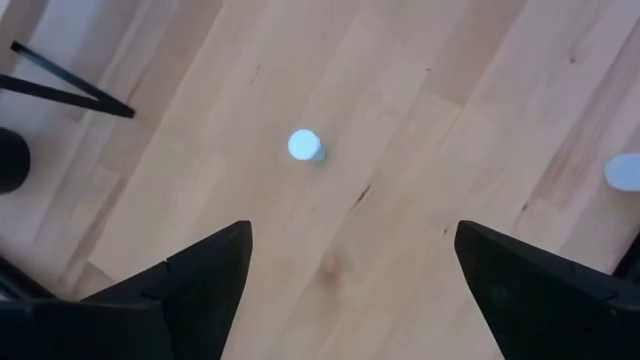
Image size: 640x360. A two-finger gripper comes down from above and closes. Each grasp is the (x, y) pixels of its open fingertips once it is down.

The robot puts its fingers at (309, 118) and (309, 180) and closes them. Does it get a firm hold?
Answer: Yes

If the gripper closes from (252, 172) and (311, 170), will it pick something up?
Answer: No

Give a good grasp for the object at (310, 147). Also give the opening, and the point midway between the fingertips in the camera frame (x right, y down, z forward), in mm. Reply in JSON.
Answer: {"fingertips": [[296, 170], [324, 129]], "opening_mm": 47, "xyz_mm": [-12, -32, 309]}

